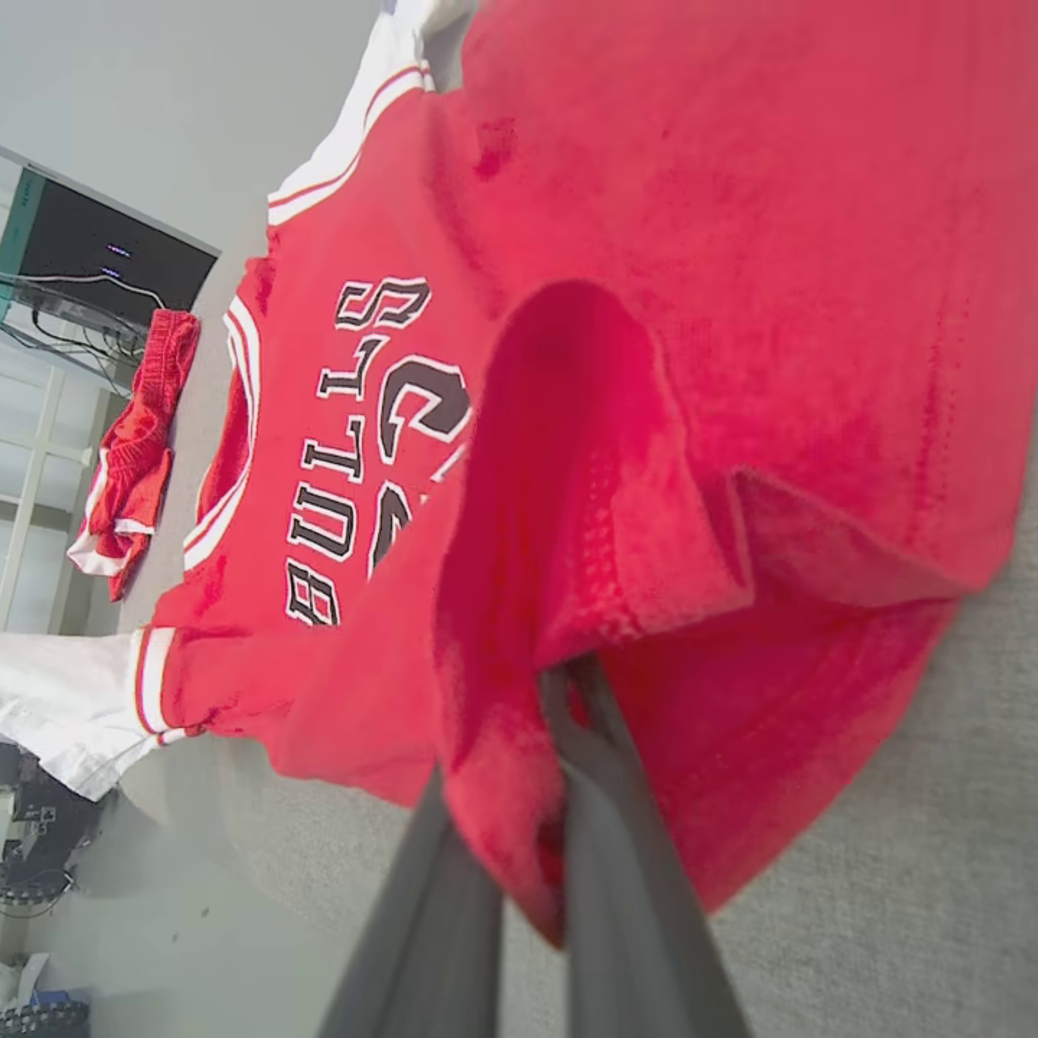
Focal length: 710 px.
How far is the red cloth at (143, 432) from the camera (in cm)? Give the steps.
Actual size ≈ 21.6 cm
Opposite edges: (100, 573), (181, 312)
Size in the image = √((181 − 100)² + (573 − 312)²) = 273 px
Distance = focal length × actual size / size in the image = 710 × 21.6 / 273 = 56.2 cm
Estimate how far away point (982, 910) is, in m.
0.116
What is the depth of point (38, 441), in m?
2.146
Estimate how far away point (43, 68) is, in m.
0.747
